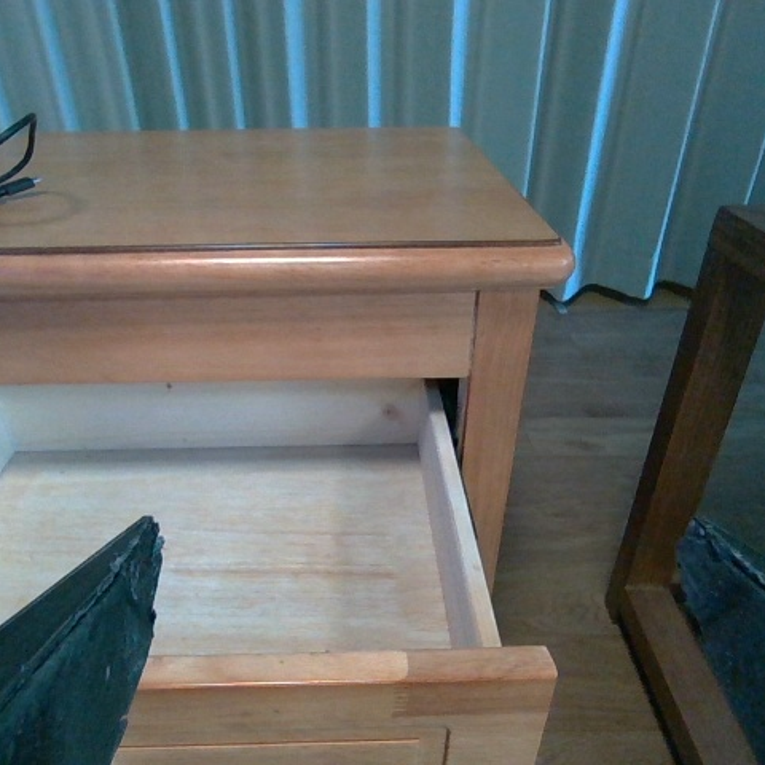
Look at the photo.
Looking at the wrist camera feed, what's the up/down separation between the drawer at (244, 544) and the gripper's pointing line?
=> 9.5 in down
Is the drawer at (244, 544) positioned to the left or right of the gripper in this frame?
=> Left
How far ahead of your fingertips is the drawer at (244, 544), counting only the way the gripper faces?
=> 9.8 in
